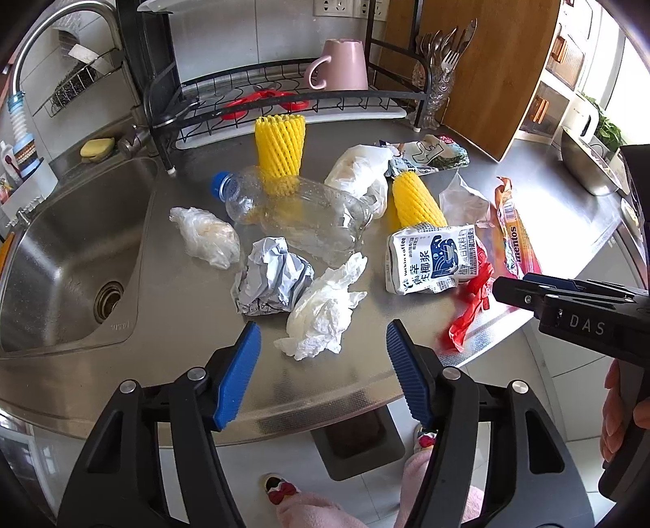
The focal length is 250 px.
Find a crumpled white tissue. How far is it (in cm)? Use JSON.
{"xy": [325, 313], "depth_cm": 14.8}
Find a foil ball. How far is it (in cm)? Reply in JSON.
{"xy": [270, 280], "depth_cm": 16.4}
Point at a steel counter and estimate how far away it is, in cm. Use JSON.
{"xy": [358, 378], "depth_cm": 17.1}
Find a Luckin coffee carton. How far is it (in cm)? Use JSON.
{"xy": [433, 258], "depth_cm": 19.2}
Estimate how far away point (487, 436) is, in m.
0.722
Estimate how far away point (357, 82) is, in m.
0.340
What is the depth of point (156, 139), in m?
0.243
